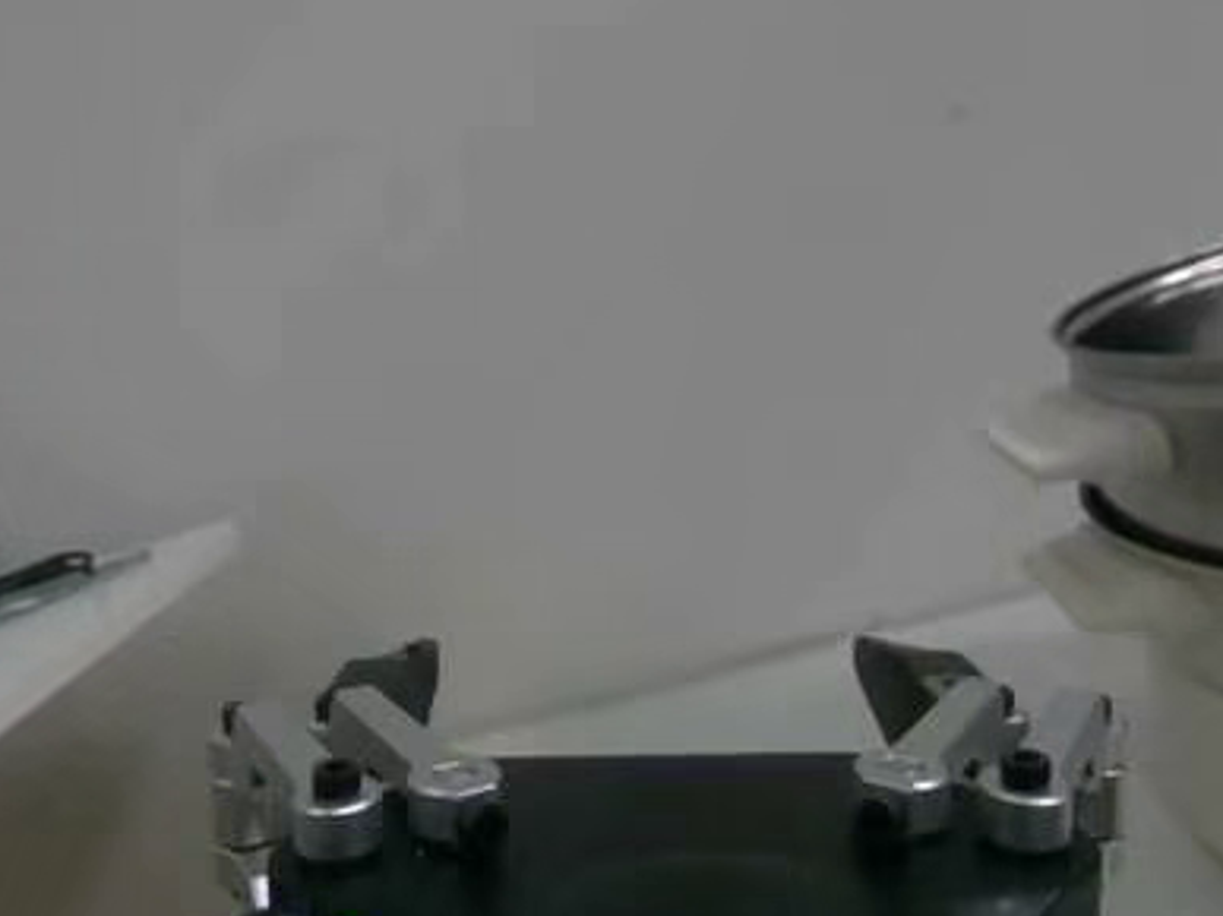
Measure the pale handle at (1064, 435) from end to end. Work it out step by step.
Real size: about 6.6 cm
Edge pixels: (987, 435), (1164, 435)
Size in pixels = 1164 - 987 = 177 px
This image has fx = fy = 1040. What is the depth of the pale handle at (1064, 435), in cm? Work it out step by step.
Depth = focal length * real size / size in pixels = 1040 * 6.6 / 177 = 38.8 cm
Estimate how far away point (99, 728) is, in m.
0.778
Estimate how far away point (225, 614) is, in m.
0.754
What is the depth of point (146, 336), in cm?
72.1
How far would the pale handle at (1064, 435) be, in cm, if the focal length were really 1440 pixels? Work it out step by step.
Depth = focal length * real size / size in pixels = 1440 * 6.6 / 177 = 53.7 cm
